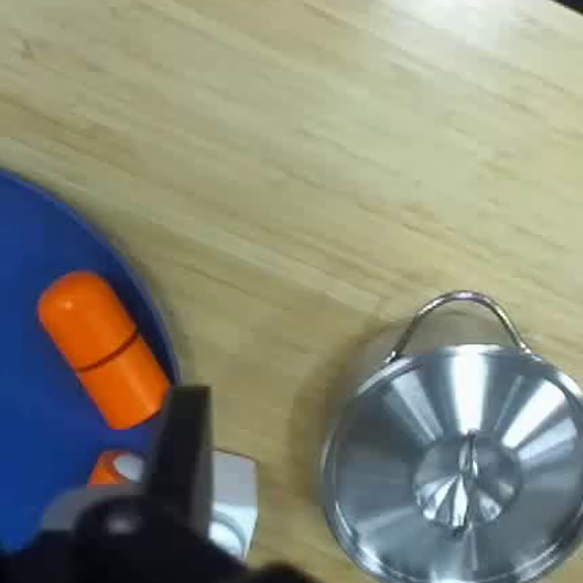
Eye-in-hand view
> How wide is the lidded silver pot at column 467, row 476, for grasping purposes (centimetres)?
12.0 cm
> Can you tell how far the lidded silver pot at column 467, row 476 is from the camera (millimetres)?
415 mm
